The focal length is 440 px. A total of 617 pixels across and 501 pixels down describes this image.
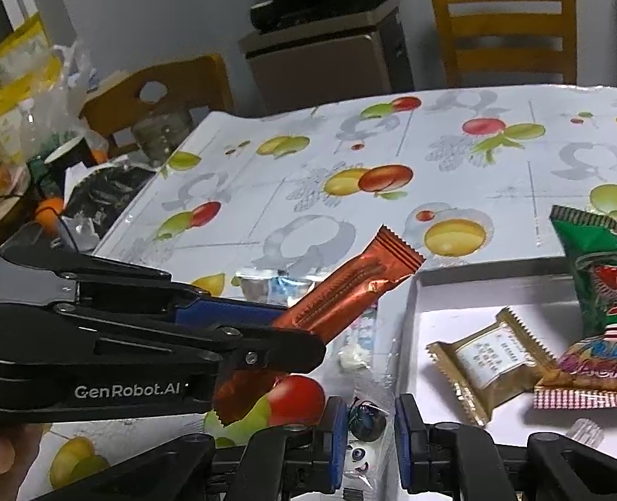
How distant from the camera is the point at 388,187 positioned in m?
0.478

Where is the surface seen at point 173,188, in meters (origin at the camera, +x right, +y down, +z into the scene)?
(-0.207, -0.097, 0.666)

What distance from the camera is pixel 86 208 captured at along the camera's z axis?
23.90 inches

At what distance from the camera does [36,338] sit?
11.4cm

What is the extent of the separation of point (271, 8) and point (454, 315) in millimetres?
1258

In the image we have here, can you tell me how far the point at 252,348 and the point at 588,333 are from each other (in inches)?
7.92

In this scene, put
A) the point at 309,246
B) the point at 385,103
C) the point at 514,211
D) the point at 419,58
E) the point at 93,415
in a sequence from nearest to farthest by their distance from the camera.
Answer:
1. the point at 93,415
2. the point at 514,211
3. the point at 309,246
4. the point at 385,103
5. the point at 419,58

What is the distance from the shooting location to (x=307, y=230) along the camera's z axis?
0.460m

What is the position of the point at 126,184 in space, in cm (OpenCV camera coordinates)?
(-28.6, -10.8, 66.3)

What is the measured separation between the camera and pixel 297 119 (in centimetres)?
72.2

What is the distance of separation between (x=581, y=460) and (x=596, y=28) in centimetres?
153.7

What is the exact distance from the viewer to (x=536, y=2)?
1.082 m

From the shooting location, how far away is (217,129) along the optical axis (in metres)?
0.776

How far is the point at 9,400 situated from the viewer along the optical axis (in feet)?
0.324

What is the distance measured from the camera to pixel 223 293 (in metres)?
0.423

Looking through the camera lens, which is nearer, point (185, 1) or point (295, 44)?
point (295, 44)

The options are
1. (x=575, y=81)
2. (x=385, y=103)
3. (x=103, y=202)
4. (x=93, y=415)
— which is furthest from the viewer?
(x=575, y=81)

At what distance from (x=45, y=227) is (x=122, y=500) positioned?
2.226ft

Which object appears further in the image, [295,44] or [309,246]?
[295,44]

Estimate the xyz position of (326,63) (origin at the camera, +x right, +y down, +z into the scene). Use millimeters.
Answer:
(35, -515, 1170)

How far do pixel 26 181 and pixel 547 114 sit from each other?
2.898ft

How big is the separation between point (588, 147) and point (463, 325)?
30.0cm

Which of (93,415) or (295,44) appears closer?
(93,415)
